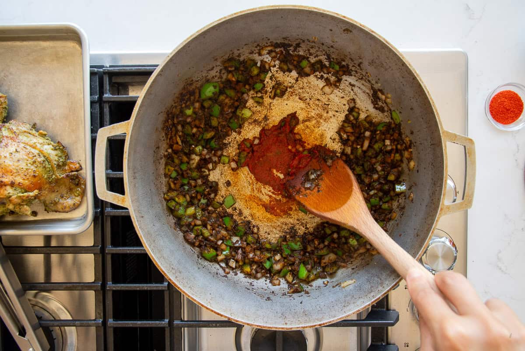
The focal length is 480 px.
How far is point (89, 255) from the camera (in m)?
0.608
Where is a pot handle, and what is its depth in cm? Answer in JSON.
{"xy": [102, 163], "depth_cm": 51.5}
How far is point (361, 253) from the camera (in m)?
0.602
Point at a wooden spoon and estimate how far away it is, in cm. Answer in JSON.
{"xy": [349, 211], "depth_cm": 57.1}
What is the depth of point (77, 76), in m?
0.598
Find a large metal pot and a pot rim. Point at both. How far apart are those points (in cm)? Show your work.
Large metal pot: at (239, 287), depth ≈ 60.0 cm
Pot rim: at (246, 12), depth ≈ 50.5 cm
Difference across the image ≈ 31.1 cm
Depth difference = 60.0 - 50.5 = 9.5 cm
Straight-line distance = √(difference across the image² + depth difference²) = √(31.1² + 9.5²) = 32.5 cm
